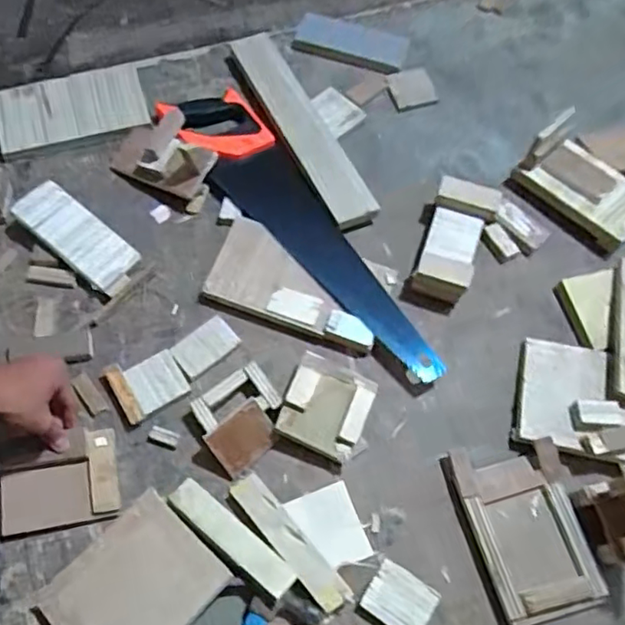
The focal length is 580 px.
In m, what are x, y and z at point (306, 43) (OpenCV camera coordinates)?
(-0.013, -0.418, 0.945)

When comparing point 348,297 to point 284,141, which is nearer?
point 348,297

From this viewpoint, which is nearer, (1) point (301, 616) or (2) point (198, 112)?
(1) point (301, 616)

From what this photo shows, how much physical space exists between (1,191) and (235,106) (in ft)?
1.14

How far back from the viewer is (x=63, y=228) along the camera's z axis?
726 mm

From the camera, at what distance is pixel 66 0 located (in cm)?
227.5

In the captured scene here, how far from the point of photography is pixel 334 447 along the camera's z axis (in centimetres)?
63.8

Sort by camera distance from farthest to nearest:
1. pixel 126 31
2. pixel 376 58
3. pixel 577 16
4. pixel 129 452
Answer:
pixel 126 31 → pixel 577 16 → pixel 376 58 → pixel 129 452

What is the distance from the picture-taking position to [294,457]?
2.127ft

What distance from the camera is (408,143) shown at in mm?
880

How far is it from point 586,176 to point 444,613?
0.58 m

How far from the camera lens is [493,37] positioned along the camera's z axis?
3.301 ft

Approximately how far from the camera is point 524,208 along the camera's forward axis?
0.83 metres

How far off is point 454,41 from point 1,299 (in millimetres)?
779

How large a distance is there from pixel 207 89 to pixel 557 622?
2.730 feet

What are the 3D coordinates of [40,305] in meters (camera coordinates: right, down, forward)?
(-0.344, -0.009, 0.704)

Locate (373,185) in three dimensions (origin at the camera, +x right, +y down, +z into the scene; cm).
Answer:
(8.3, -17.9, 85.6)

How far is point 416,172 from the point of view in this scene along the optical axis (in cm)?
86.8

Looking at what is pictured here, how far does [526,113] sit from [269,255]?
458mm

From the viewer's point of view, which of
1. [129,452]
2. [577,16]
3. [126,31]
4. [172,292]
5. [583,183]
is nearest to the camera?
[129,452]

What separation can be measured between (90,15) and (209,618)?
2323 mm

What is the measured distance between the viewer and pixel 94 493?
23.58 inches
